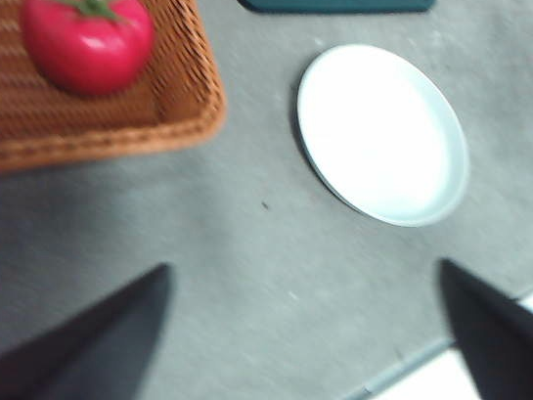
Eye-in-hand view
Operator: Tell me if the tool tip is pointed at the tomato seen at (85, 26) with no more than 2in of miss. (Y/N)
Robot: N
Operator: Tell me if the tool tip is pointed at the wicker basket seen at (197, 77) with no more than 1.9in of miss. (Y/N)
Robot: N
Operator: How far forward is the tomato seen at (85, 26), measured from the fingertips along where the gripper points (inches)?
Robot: 7in along the approach axis.
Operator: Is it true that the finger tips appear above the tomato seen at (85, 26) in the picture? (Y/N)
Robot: N.
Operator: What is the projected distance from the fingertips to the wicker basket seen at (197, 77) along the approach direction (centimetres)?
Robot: Estimated 21cm.
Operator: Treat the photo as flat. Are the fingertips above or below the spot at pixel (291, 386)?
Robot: The fingertips appear above the spot at pixel (291, 386) in the photo.
